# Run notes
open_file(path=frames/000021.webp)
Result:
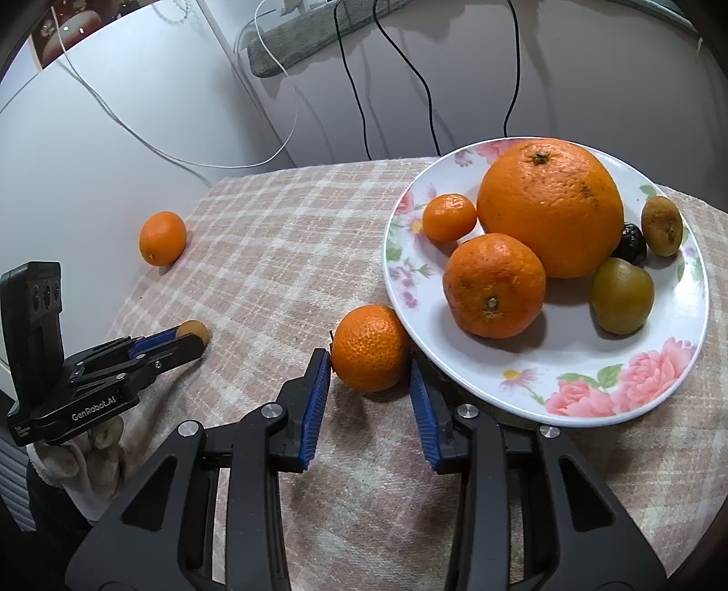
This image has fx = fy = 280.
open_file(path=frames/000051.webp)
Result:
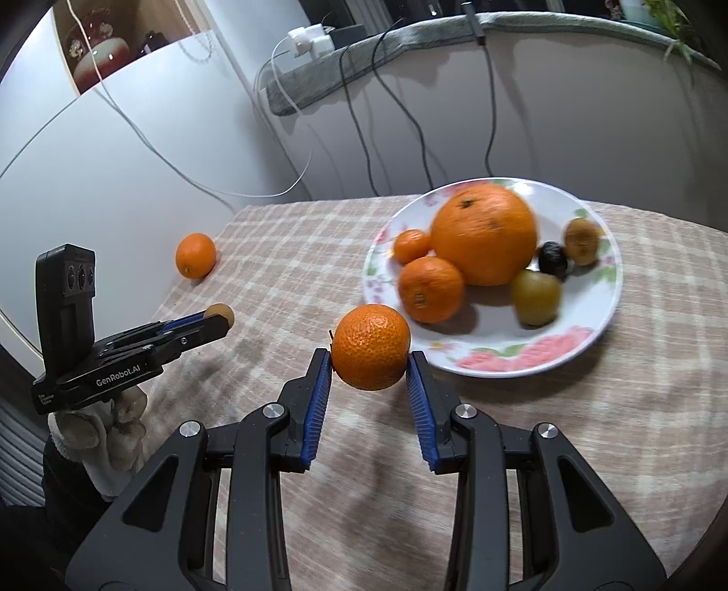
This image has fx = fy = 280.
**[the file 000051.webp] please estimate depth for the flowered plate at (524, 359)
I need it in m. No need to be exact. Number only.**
0.12

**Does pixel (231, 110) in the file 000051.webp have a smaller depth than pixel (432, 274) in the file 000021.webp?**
no

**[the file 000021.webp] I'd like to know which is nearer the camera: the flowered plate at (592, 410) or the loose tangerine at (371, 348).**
flowered plate

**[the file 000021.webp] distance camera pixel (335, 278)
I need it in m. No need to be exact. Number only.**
0.18

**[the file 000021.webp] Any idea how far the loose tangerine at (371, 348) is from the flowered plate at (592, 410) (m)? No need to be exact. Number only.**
0.08

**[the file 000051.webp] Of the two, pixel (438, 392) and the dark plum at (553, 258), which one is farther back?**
dark plum at (553, 258)

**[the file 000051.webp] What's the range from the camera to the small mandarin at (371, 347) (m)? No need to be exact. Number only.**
0.10

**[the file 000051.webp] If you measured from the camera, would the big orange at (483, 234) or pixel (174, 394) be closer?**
big orange at (483, 234)

